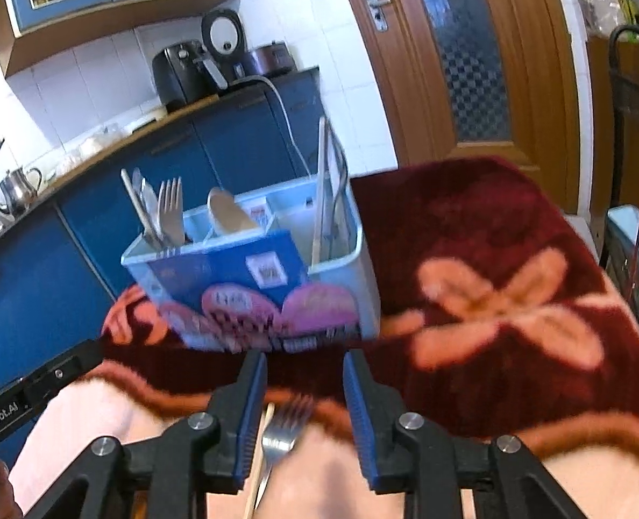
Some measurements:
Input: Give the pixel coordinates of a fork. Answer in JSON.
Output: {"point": [283, 432]}
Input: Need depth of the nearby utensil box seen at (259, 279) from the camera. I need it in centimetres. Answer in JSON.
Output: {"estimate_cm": 20.8}
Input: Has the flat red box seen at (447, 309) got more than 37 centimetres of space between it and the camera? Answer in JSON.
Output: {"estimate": null}
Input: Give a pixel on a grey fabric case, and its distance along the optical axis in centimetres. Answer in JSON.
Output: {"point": null, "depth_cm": null}
